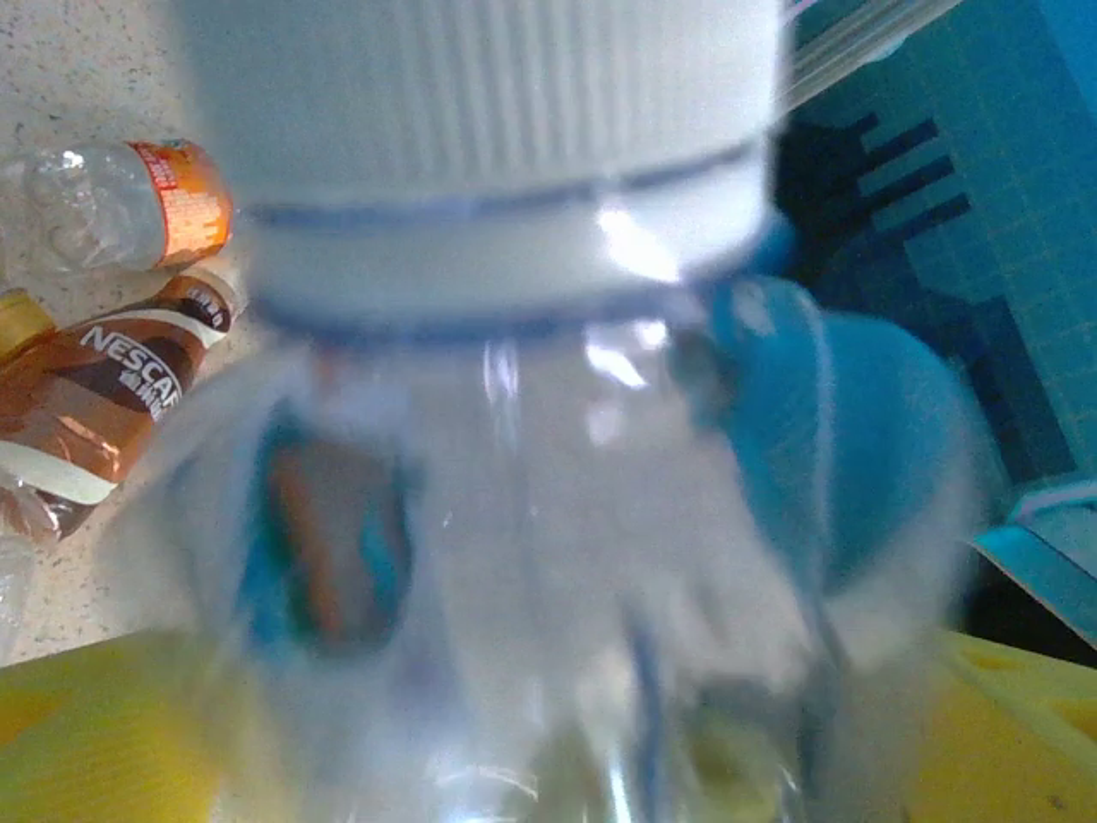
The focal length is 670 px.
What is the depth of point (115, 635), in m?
0.282
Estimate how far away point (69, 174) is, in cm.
27.5
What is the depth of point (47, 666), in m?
0.074
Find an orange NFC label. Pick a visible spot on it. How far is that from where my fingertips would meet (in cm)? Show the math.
Where the fingertips would meet: at (557, 655), depth ≈ 9.3 cm
Orange NFC label: at (196, 204), depth ≈ 31.8 cm
Forward = object depth - fingertip depth = 31.8 - 9.3 = 22.5 cm
Right of the fingertips ≈ -17.0 cm
Down from the fingertips ≈ -13.3 cm
Distance = √(forward² + right² + down²) = √(22.5² + (-17.0)² + (-13.3)²) = 31.2 cm
